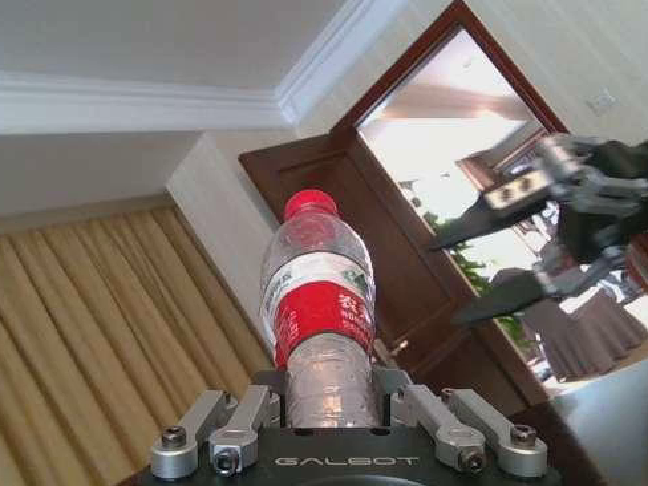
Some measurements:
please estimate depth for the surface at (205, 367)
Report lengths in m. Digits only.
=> 2.37
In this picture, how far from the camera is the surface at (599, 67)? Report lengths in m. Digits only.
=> 2.00
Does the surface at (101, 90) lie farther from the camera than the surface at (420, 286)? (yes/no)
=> no
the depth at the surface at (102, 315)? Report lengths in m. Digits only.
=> 2.21
